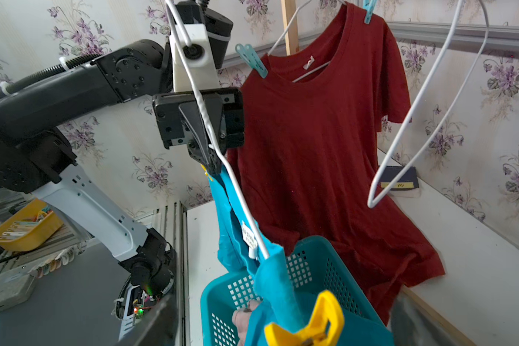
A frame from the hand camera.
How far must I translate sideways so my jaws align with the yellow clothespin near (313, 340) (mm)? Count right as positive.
12
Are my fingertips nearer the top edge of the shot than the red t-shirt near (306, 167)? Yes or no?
no
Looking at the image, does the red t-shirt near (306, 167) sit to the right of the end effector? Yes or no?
yes
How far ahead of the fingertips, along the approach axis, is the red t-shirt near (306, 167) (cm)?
37.0
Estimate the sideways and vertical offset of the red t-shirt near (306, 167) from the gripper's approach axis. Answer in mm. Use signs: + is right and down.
(46, 126)
